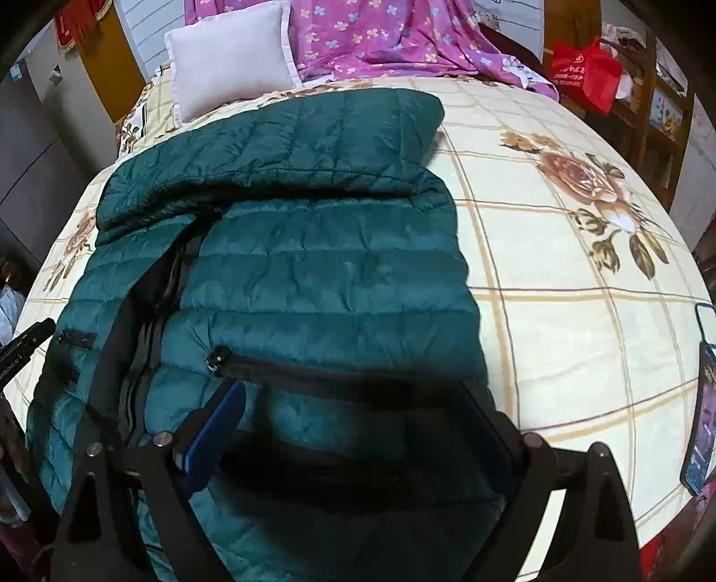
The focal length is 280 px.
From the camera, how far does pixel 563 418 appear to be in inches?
4.61

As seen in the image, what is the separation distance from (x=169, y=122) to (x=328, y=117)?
0.855m

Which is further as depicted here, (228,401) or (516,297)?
(516,297)

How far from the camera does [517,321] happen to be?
0.512 feet

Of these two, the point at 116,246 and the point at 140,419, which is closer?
the point at 140,419

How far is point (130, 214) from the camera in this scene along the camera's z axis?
0.225 meters

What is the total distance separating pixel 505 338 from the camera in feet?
0.499

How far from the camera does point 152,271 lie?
18.5cm

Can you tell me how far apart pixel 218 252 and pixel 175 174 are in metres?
0.101

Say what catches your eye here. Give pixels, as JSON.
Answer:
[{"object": "red bag", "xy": [584, 74]}]

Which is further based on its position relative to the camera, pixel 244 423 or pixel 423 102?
pixel 423 102

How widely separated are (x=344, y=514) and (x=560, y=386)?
0.145 meters

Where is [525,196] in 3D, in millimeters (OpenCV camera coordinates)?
(179, -109, 214)

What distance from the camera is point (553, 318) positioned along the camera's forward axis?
15.1 cm

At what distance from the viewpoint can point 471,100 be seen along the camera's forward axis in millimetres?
364

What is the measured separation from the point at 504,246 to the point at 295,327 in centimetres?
17.0

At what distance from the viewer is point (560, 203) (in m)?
0.204

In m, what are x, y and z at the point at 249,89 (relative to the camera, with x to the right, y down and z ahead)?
(-0.287, -0.642, 0.586)
